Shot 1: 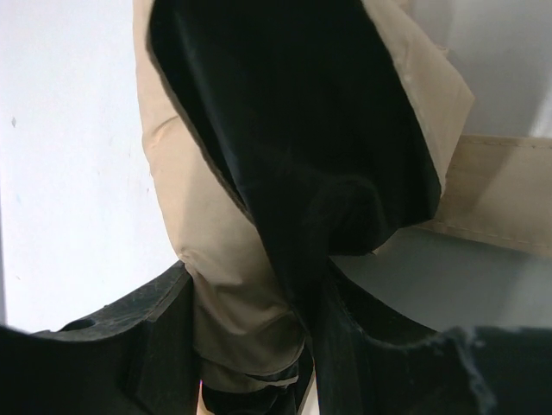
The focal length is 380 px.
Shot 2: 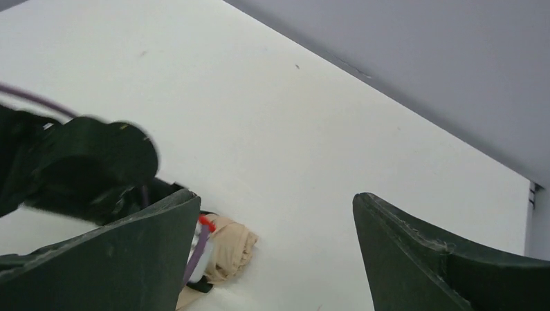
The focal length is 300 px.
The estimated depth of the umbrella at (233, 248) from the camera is 40.9 centimetres.
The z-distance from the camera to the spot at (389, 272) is 10.1 centimetres.
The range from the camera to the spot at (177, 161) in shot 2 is 49.9 centimetres.
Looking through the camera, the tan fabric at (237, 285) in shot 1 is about 10.5 centimetres away.
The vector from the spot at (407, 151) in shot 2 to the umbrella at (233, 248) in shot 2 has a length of 40.6 centimetres.
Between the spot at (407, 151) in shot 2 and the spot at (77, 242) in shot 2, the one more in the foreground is the spot at (77, 242) in shot 2.
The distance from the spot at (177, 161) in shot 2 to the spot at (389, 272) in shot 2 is 44.7 centimetres.
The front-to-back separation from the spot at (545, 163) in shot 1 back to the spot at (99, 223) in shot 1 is 18.6 centimetres.
